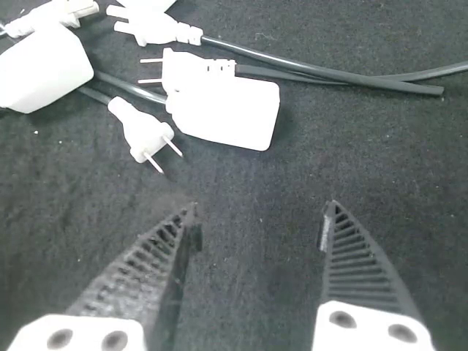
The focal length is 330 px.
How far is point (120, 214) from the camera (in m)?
0.172
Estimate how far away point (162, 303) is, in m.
0.088
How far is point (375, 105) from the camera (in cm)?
17.2
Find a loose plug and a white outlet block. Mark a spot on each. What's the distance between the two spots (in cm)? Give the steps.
Loose plug: pixel (140, 134), depth ~ 17.2 cm
White outlet block: pixel (227, 110), depth ~ 16.3 cm
Difference across the image ~ 4.6 cm
Depth difference = 17.2 - 16.3 = 0.9 cm
Distance = sqrt(difference across the image**2 + depth difference**2) = sqrt(4.6**2 + 0.9**2) = 4.7 cm
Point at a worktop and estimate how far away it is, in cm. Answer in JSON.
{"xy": [380, 161], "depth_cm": 16.4}
